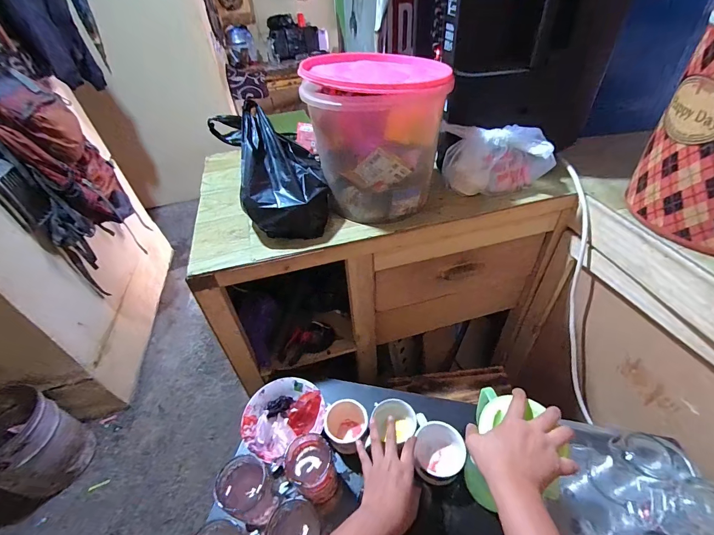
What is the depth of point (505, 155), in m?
0.644
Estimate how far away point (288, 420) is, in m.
0.634
